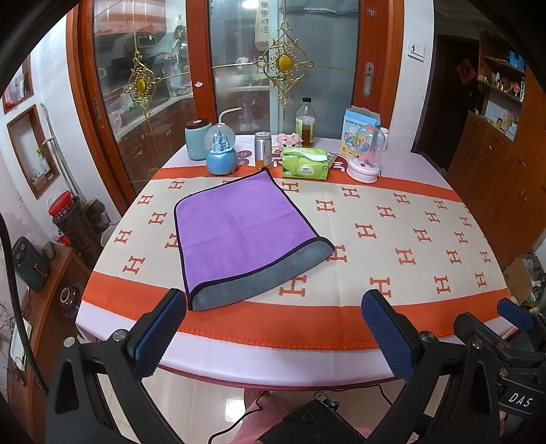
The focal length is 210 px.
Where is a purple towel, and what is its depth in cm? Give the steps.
Location: (245, 239)
Opposite edges: (180, 259), (304, 217)
Apparent size = √((304 - 180)² + (259 - 217)²) = 131 px
Actual size ≈ 29.3 cm
Depth = focal length · actual size / apparent size = 210 · 29.3 / 131 = 47.0 cm
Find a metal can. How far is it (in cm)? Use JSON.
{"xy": [262, 139], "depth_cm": 58.4}
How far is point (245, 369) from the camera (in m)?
0.27
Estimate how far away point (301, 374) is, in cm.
26.6
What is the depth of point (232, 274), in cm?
38.8
